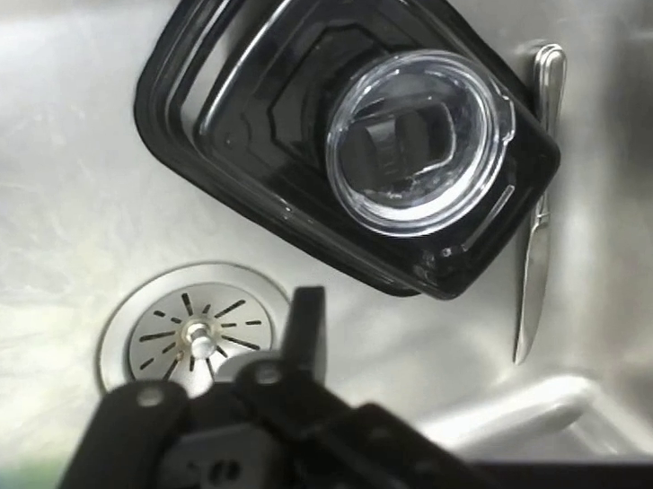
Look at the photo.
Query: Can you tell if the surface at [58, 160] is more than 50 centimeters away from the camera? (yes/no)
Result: No
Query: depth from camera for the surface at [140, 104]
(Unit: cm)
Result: About 31.3 centimeters
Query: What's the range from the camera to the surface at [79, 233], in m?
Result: About 0.335 meters
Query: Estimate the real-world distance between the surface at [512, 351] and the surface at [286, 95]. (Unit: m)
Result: About 0.275 meters
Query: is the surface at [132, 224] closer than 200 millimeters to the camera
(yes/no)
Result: No
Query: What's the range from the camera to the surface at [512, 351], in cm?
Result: About 46.5 centimeters
